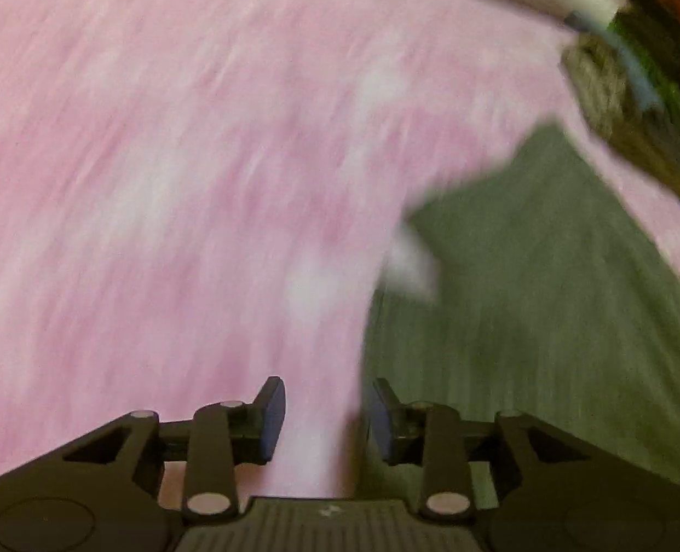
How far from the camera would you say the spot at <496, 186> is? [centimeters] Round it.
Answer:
Close to 29 cm.
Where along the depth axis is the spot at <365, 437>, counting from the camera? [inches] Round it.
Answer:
Depth: 7 in.
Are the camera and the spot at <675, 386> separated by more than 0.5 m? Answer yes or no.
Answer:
no
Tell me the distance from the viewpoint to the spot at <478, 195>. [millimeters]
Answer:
It's about 274 mm away.
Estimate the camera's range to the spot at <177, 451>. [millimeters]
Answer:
The spot at <177, 451> sits about 87 mm away.
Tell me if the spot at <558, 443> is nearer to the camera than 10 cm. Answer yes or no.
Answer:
yes
